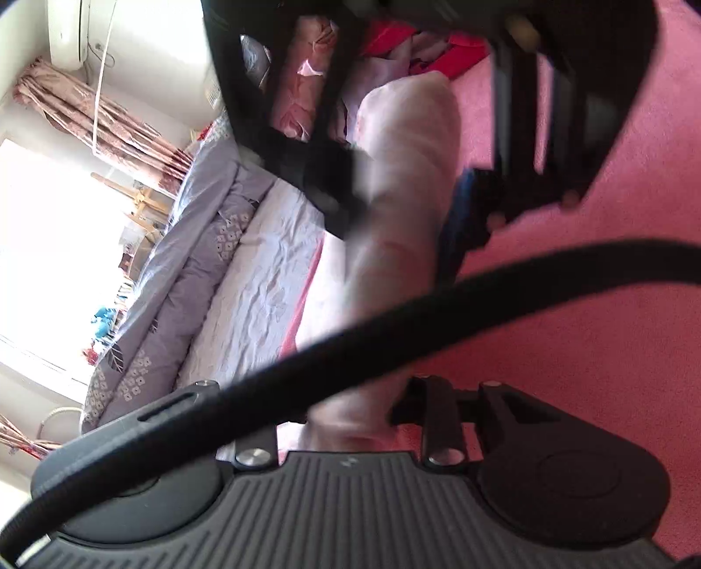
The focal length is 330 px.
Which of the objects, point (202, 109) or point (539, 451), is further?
point (202, 109)

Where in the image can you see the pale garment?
(394, 197)

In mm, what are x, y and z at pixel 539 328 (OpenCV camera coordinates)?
(92, 22, 142)

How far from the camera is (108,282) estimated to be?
2270 millimetres

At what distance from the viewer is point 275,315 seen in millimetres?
429

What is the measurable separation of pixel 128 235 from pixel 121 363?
1.778m

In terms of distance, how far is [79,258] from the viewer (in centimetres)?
204.8

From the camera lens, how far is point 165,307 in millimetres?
719

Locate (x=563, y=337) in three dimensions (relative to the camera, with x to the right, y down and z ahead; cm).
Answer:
(9.8, 2.5, 12.9)

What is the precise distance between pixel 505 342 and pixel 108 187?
2469 mm

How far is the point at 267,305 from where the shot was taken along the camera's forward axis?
46.7 cm

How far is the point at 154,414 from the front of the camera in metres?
0.071

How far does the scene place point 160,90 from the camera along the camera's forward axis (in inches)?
70.14

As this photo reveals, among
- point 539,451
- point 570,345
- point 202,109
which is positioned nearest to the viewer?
point 539,451

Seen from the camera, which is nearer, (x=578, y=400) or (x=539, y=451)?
(x=539, y=451)

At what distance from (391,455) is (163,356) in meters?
0.810

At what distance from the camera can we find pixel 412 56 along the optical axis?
0.345m

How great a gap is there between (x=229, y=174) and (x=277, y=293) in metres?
0.512
